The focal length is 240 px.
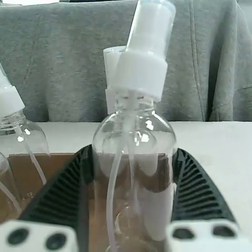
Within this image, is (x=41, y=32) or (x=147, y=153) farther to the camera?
(x=41, y=32)

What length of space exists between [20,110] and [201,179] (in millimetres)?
138

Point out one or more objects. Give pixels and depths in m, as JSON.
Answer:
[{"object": "capped bottle", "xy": [133, 142], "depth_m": 0.116}]

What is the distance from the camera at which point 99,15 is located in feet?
1.138

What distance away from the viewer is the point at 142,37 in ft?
0.348

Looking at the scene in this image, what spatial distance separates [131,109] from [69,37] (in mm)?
297

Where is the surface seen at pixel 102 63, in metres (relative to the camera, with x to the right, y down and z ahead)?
(-0.037, -0.099, 0.374)

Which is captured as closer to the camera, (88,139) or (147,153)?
(147,153)

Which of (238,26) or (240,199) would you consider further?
(238,26)

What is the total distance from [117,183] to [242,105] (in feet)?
1.204

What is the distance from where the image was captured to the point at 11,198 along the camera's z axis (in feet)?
0.586

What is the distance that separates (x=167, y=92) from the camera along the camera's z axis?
1.290 feet

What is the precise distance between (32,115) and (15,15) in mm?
169

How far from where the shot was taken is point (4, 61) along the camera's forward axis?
0.407 meters

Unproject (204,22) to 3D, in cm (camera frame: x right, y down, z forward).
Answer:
(11.7, -15.2, 34.6)

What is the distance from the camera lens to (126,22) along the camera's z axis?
345 millimetres

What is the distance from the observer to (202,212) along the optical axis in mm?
85

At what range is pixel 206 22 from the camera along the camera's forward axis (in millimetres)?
346
